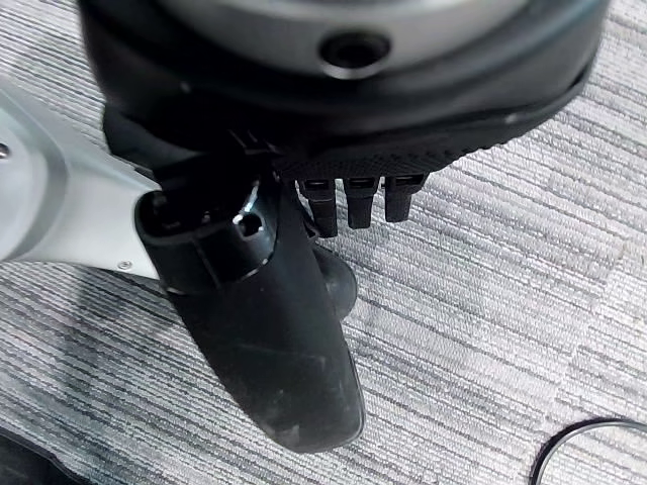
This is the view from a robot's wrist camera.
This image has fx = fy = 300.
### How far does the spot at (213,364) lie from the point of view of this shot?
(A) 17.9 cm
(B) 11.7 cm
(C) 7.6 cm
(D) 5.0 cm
(C) 7.6 cm

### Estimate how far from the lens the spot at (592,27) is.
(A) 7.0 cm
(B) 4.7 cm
(B) 4.7 cm

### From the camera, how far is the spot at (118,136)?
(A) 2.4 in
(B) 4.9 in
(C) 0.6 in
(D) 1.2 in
(A) 2.4 in

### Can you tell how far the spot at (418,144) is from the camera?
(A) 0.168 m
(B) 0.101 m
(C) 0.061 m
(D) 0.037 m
(C) 0.061 m

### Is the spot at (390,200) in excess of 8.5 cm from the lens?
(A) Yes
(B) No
(A) Yes

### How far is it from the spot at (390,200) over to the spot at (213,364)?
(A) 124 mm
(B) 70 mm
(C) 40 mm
(A) 124 mm

